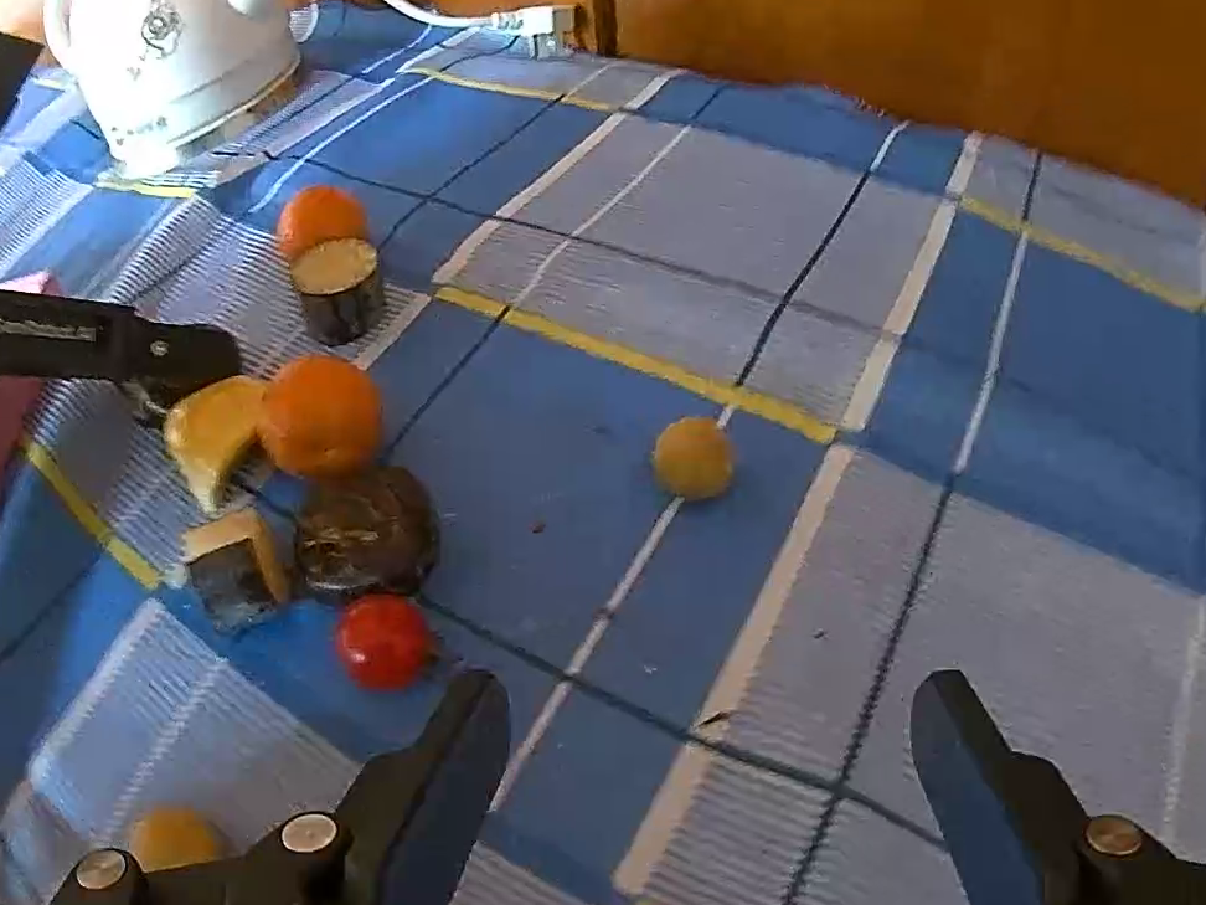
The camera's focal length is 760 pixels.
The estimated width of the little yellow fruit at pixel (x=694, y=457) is 2.4 centimetres.
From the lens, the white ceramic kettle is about 29.9 centimetres away.
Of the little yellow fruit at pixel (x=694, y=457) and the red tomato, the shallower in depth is the red tomato.
